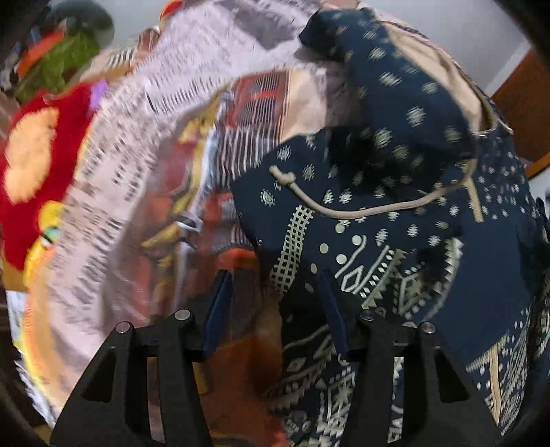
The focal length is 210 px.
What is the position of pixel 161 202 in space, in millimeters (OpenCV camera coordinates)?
(-79, -13, 132)

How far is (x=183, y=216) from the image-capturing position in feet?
0.438

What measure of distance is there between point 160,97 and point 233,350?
23.1cm

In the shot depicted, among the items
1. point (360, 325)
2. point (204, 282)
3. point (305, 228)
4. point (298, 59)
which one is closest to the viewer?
point (360, 325)

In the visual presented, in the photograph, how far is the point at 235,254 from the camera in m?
0.143

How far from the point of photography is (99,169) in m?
0.127

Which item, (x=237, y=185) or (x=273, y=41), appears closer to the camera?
(x=237, y=185)

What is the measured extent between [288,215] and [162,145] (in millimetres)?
115

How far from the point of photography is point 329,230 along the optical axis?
156 millimetres

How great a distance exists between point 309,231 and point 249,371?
0.112m

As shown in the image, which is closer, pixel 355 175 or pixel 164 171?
pixel 164 171

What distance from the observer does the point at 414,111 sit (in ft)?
0.306

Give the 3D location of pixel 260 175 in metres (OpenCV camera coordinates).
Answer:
(-0.010, -0.033, 0.150)

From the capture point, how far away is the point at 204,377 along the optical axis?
0.326 ft

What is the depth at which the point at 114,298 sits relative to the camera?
0.301 ft

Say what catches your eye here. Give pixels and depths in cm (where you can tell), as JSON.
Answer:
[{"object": "patterned bedspread", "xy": [113, 177], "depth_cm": 12.9}, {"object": "red plush cushion", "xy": [37, 162]}, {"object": "navy garment", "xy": [413, 220], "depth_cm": 15.7}]

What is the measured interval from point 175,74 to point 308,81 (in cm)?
15.2

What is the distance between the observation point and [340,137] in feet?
0.516
